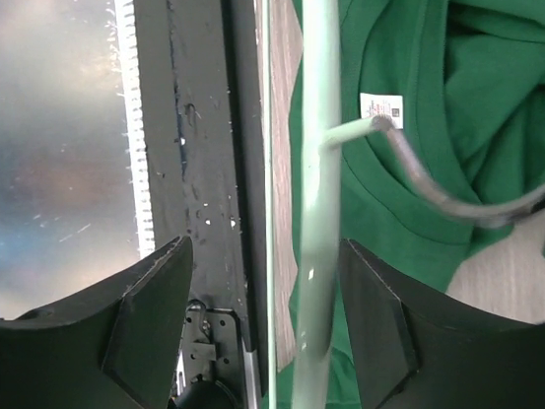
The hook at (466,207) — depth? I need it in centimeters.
27.0
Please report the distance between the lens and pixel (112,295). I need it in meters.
0.088
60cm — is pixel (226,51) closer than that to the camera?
yes
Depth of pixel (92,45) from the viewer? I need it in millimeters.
427
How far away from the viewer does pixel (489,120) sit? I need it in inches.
10.3
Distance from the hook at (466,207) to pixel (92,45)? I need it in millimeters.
414
